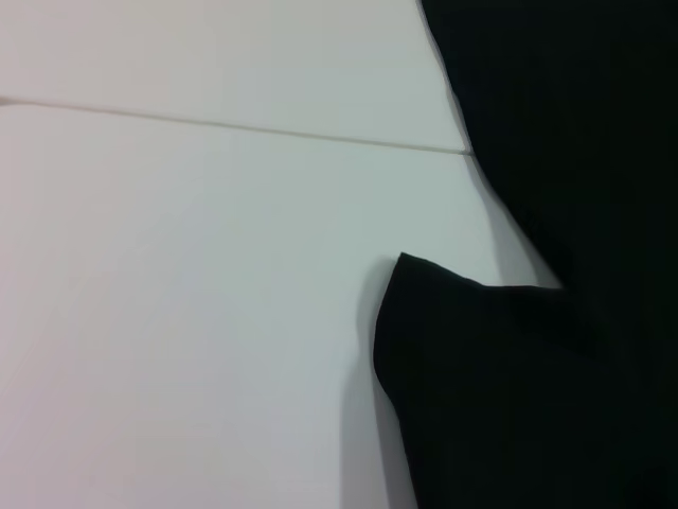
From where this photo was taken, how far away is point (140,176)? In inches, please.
About 11.8 inches.
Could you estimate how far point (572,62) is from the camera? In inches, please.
It's about 17.7 inches away.
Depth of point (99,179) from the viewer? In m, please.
Maybe 0.293 metres.
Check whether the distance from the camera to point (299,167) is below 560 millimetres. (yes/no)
Yes
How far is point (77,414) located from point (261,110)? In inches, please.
Best guess: 7.5 inches.
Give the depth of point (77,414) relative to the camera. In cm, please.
It's about 22.1 centimetres away.
